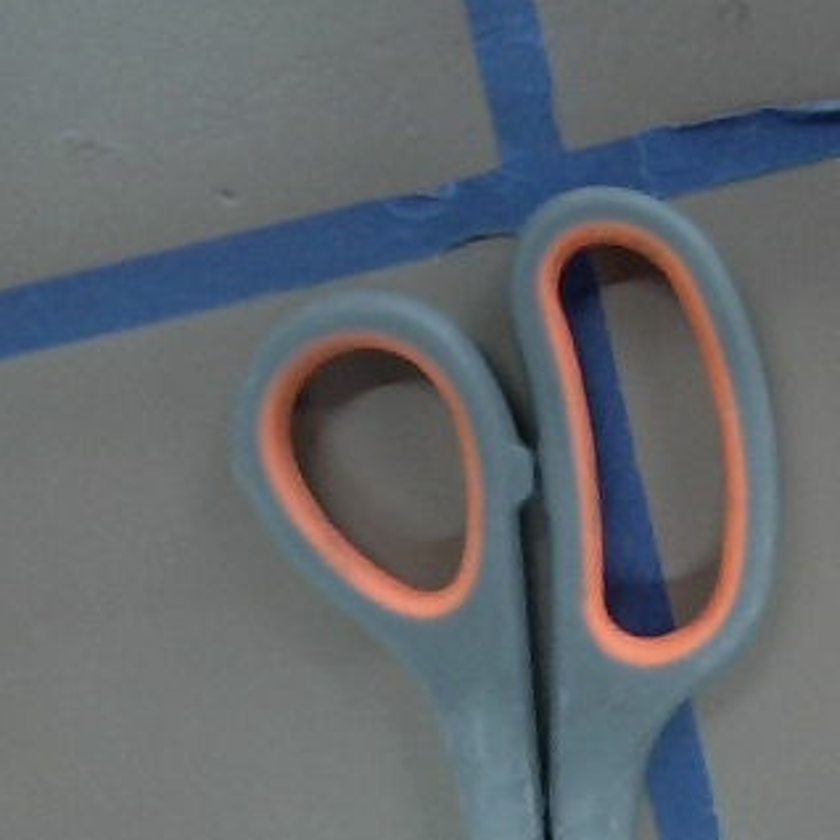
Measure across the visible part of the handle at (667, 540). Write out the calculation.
Real size: about 3.4 cm
Edges: (552, 549), (776, 533)
Size in pixels = sqrt((776 - 552)^2 + (549 - 533)^2) = 225 px
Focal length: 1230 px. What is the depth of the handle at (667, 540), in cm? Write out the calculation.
Distance = focal length * real size / size in pixels = 1230 * 3.4 / 225 = 18.6 cm
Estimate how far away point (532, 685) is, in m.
0.187
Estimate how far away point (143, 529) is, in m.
0.189
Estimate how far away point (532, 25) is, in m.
0.178
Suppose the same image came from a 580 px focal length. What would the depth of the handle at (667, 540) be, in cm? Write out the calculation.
Distance = focal length * real size / size in pixels = 580 * 3.4 / 225 = 8.8 cm
